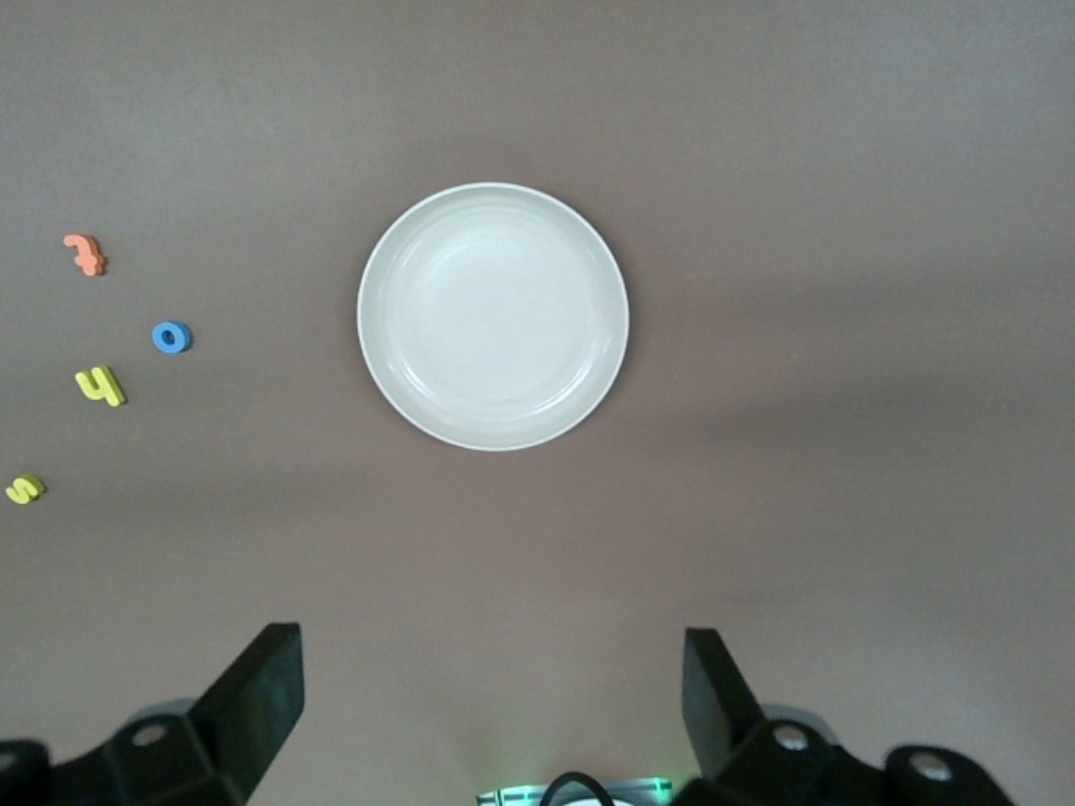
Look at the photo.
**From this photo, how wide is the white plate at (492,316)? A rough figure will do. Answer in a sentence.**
Measured across, the white plate at (492,316) comes to 20 cm.

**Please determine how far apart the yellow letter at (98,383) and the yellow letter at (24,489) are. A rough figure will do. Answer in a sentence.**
distance from the yellow letter at (98,383) to the yellow letter at (24,489) is roughly 12 cm

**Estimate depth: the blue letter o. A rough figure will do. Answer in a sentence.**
From the lens, the blue letter o is about 51 cm away.

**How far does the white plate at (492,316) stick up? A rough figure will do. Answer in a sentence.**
The white plate at (492,316) rises 2 cm from the table.

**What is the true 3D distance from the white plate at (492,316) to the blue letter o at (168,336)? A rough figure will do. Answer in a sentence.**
The blue letter o at (168,336) lies at a distance from the white plate at (492,316) of about 26 cm.

